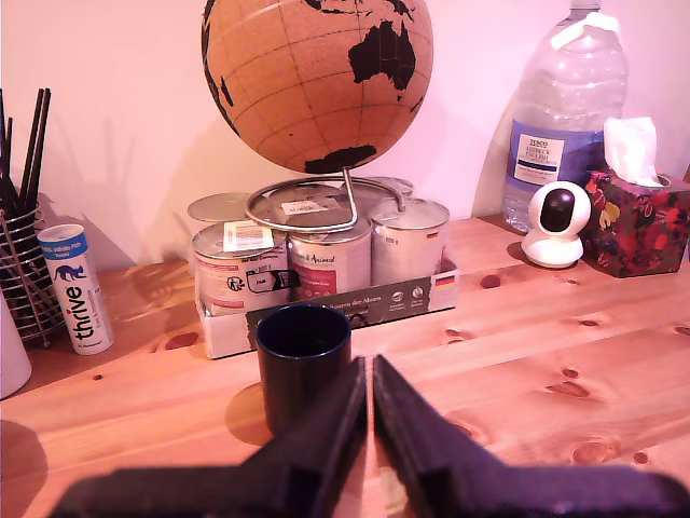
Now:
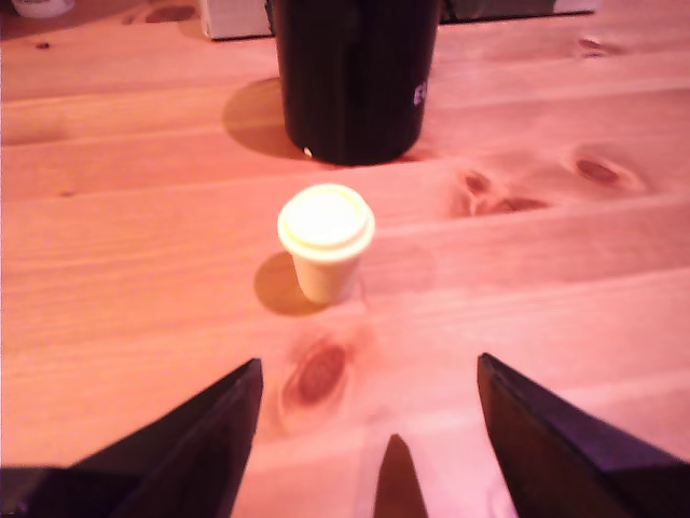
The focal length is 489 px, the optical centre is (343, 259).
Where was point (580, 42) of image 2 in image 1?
[444, 332]
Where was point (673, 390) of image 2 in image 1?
out of view
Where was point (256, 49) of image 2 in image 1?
[244, 361]
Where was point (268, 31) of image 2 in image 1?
[251, 348]
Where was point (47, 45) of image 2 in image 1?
[100, 376]
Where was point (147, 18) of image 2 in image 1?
[166, 346]
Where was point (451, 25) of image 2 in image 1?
[364, 327]
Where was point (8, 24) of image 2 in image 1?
[69, 362]
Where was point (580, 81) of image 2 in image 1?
[445, 363]
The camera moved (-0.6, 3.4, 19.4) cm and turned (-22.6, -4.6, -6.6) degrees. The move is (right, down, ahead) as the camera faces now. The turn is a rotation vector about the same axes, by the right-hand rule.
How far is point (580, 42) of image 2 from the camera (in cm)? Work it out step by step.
Same point in image 1: (444, 332)
Lens distortion: small
Without the rotation = (444, 332) rotated by (22.6, 4.6, 6.6) degrees = (490, 150)
Shift in y = 150 - 42 = 108 px
Pixels from centre = 150 - 259 = -109 px
Depth = (focal length × move down - pixels from centre × move ahead) / shift = (489 × 3.4 - (-109) × 19.4) / 108 = (1662.6 - (-2114.6)) / 108 = 3777.2 / 108 = 35.0 cm
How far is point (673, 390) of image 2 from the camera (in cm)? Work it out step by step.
Same point in image 1: out of view, so can't triangulate
Estimated depth ≈ 17.9 cm
